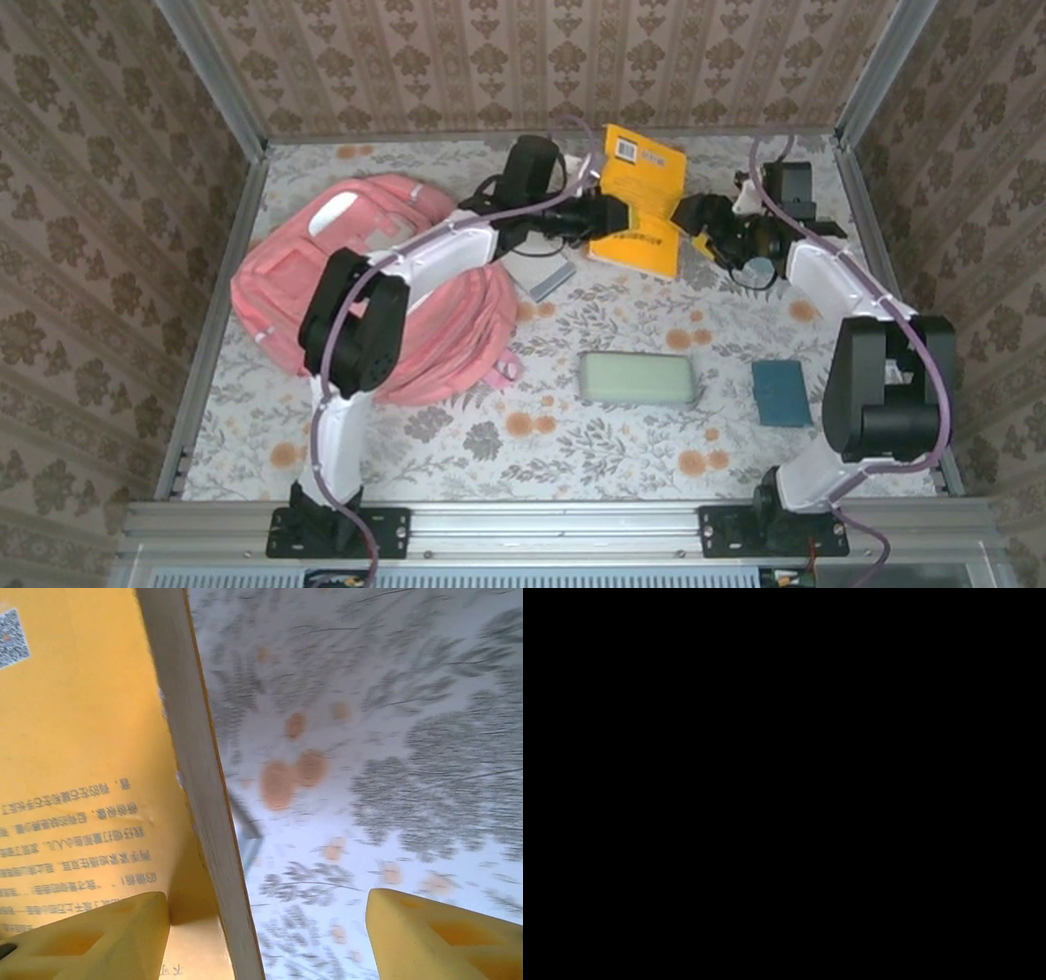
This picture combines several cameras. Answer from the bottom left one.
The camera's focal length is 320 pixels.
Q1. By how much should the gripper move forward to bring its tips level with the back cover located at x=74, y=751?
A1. 0.8 in

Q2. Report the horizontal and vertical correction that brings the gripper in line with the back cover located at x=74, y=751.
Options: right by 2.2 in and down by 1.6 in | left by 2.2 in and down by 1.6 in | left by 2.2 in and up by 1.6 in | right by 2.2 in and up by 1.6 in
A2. left by 2.2 in and up by 1.6 in

